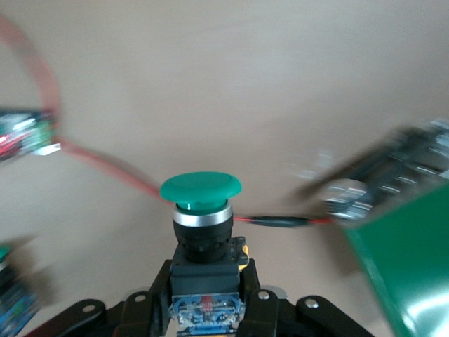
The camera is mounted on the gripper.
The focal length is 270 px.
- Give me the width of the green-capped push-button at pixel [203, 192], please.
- About 3.8 cm.
